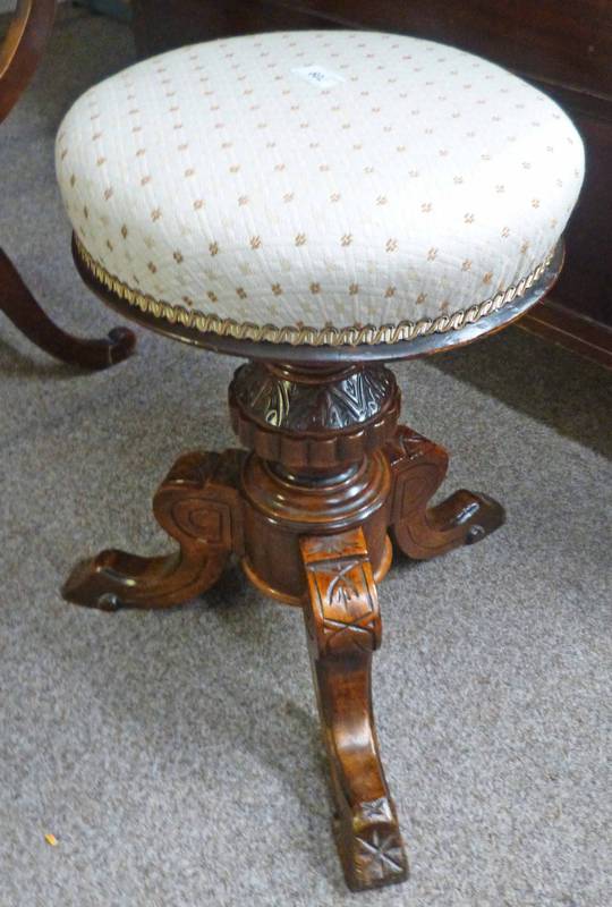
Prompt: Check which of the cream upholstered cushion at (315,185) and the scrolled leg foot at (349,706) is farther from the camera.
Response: the scrolled leg foot

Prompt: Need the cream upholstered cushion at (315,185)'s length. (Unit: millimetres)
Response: 328 millimetres

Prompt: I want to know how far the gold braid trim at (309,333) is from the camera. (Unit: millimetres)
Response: 842 millimetres

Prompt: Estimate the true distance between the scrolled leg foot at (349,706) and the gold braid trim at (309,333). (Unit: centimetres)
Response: 34.5 centimetres

